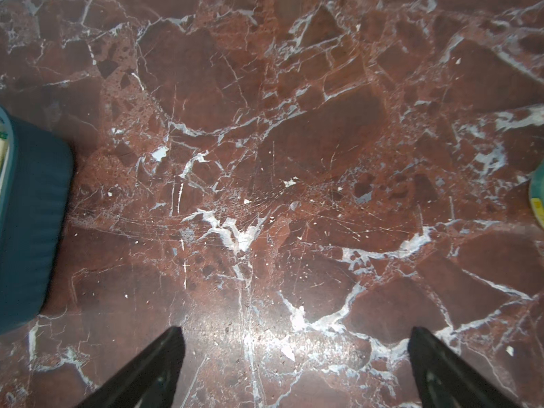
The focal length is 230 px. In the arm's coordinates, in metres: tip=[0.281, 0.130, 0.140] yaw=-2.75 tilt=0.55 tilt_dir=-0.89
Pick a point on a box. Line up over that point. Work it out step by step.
Box: at (29, 230)
Spot straight below the gripper: (319, 268)
Error right in the image ≈ -0.298 m
Error up in the image ≈ 0.033 m
Image right, in the arm's axes = (cos(yaw), sin(yaw)) = (cos(-2.75), sin(-2.75)) = (-0.924, -0.382)
Image up, in the arm's axes = (-sin(yaw), cos(yaw)) = (0.382, -0.924)
Move = error right * image right + error up * image up = -0.298 * (-0.924, -0.382) + 0.033 * (0.382, -0.924) = (0.288, 0.083) m
New position = tip + move = (0.281, 0.130) + (0.288, 0.083) = (0.569, 0.213) m
Distance to move = sqrt(0.288^2 + 0.083^2) = 0.300 m
Lined up to begin with (within 0.02 m)? 0.300 >= 0.02, so no
